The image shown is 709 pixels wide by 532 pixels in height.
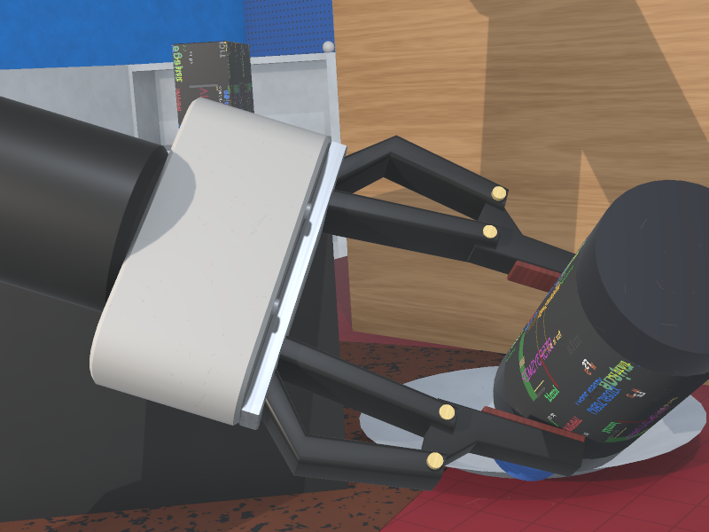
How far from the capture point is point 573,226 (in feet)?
3.286

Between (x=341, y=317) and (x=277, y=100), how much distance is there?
129.6 cm

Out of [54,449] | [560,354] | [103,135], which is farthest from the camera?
[54,449]

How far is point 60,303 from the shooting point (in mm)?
713

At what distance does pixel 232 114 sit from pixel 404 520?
41.7 centimetres

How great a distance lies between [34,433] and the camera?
2.381 feet

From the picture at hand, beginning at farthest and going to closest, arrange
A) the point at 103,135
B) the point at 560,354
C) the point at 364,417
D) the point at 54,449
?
1. the point at 364,417
2. the point at 54,449
3. the point at 103,135
4. the point at 560,354

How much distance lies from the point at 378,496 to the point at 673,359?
0.492 meters

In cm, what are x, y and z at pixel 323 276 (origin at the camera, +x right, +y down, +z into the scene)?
(-2.1, 0.7, 72.8)

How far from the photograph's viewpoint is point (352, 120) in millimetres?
1158

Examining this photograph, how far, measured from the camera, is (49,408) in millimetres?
724

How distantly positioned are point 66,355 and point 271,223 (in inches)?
16.93

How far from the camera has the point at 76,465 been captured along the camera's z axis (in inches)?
28.84

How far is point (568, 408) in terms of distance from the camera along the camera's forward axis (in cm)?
31.5

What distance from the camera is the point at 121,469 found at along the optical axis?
736mm

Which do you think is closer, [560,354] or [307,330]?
[560,354]

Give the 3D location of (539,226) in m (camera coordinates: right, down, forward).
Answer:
(0.172, -0.037, 1.026)

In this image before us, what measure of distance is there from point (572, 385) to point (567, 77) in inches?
28.17

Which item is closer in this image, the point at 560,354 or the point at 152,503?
the point at 560,354

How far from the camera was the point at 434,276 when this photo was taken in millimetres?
1120

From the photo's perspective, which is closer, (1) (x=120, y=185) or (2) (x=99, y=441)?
(1) (x=120, y=185)

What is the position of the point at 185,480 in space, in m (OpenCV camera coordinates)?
(-0.114, 0.144, 0.742)

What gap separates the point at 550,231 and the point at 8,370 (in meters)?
0.517
